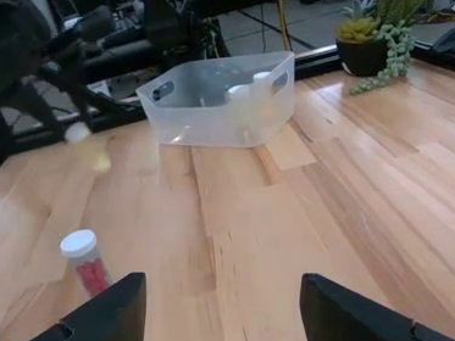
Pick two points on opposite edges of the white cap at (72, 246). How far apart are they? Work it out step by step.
Actual size ≈ 2.6 cm
Edge pixels: (61, 252), (94, 236)
Apparent size = sqrt((94 - 61)^2 + (252 - 236)^2) = 37 px
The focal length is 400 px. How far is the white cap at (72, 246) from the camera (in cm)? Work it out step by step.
Distance = focal length * actual size / apparent size = 400 * 2.6 / 37 = 28.1 cm
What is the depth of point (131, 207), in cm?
44.7
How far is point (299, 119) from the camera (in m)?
0.538
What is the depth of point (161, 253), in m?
0.360
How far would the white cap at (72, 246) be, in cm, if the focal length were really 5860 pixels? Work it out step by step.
Distance = focal length * actual size / apparent size = 5860 * 2.6 / 37 = 411.8 cm
